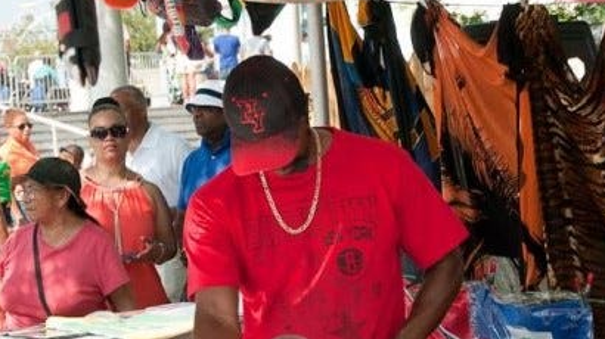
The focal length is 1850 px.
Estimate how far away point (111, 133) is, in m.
8.125
